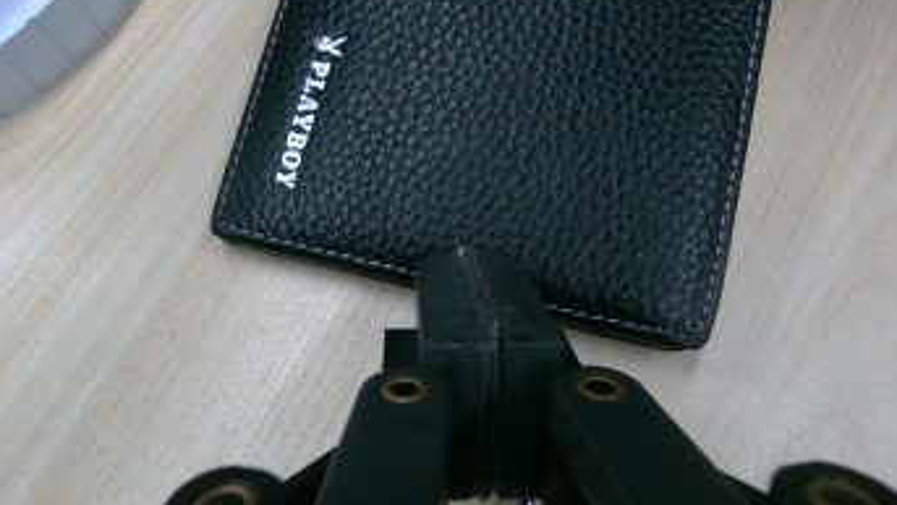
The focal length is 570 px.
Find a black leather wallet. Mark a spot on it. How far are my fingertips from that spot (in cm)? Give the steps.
Where the fingertips would meet: pixel (469, 294), depth ~ 11.4 cm
Black leather wallet: pixel (500, 105), depth ~ 11.8 cm
Forward = object depth - fingertip depth = 11.8 - 11.4 = 0.4 cm
Right of the fingertips ~ 0.7 cm
Down from the fingertips ~ -3.9 cm
Distance = sqrt(forward**2 + right**2 + down**2) = sqrt(0.4**2 + 0.7**2 + (-3.9)**2) = 4.0 cm
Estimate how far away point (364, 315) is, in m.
0.117
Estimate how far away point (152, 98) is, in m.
0.135
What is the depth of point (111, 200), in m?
0.127
